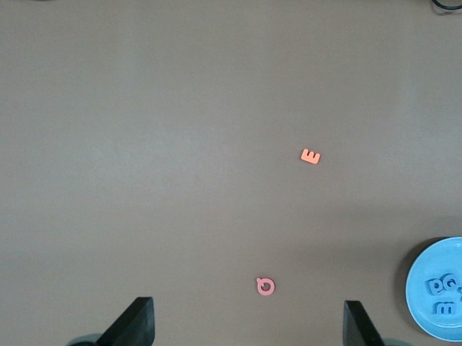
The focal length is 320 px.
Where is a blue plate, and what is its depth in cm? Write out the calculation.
Location: (459, 285)
Opposite edges: (458, 237), (458, 341)
Size in the image = 341 - 237 = 104 px
Actual size ≈ 19.9 cm
Distance = focal length × actual size / size in the image = 320 × 19.9 / 104 = 61.2 cm
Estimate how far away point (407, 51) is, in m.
0.603
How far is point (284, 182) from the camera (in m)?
0.611
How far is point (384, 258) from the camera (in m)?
0.618
